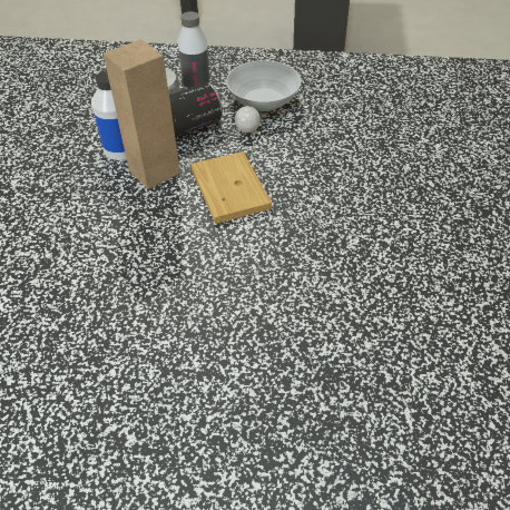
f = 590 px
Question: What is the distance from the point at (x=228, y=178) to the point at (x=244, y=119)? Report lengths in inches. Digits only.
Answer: 5

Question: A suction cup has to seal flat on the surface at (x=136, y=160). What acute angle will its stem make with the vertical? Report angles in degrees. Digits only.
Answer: 89

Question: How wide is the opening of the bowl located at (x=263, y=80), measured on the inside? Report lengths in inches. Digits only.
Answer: 5

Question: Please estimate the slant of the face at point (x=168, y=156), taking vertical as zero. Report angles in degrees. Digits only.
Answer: 0

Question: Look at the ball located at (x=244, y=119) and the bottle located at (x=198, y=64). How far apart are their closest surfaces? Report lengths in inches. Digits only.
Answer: 4

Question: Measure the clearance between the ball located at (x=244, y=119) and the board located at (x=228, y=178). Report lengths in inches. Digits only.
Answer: 2

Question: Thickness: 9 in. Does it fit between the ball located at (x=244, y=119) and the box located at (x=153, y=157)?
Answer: Nope

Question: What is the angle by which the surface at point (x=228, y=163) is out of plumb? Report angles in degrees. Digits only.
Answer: 90

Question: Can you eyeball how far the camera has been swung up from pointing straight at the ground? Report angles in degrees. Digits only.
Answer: 41

